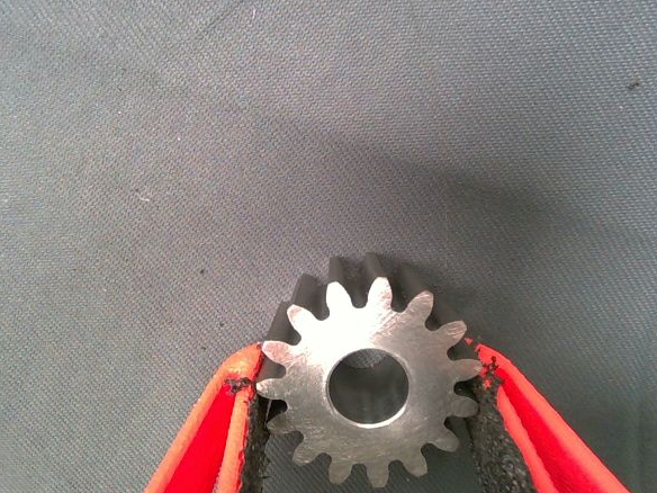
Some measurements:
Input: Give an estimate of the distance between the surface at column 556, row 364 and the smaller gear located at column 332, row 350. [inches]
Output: 2.4
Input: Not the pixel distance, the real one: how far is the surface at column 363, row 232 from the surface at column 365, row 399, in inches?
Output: 1.4
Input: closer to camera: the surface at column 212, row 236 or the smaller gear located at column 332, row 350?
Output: smaller gear located at column 332, row 350
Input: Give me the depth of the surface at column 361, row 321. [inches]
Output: 3.0
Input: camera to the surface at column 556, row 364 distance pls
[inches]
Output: 4.0
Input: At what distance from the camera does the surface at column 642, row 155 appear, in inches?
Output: 3.8
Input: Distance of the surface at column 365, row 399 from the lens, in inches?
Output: 3.4
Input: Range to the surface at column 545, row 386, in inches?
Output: 4.1
